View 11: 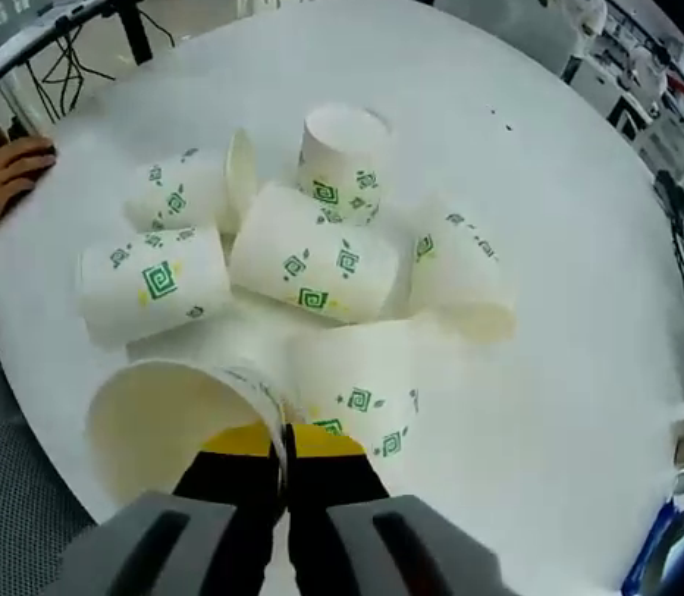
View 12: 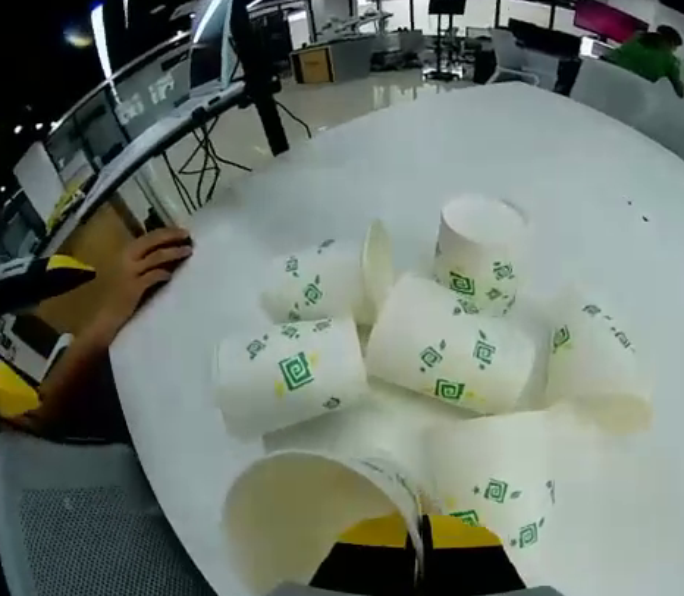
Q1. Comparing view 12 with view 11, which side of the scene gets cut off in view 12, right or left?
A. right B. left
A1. A

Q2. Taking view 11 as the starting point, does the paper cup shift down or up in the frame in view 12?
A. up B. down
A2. B

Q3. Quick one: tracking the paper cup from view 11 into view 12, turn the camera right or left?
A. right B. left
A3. A

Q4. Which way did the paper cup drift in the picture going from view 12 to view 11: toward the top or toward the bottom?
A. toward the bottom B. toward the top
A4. B

